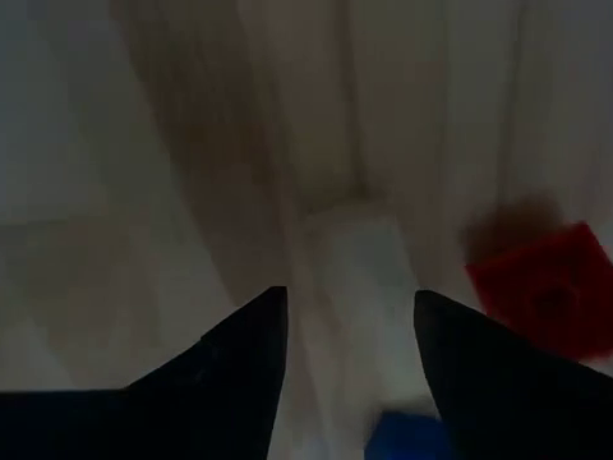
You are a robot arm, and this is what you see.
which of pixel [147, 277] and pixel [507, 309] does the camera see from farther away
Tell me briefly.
Pixel [147, 277].

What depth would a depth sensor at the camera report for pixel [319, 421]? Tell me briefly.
Depth: 16.8 cm.

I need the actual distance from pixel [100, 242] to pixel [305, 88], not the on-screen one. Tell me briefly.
~7.7 cm

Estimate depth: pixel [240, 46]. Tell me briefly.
9.6 cm.

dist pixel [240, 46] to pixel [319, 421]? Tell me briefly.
Best guess: 14.1 cm.

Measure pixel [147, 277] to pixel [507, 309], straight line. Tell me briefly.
About 10.6 cm apart.

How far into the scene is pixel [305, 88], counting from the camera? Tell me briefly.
About 10.0 cm from the camera.

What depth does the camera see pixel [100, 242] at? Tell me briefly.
About 12.6 cm.

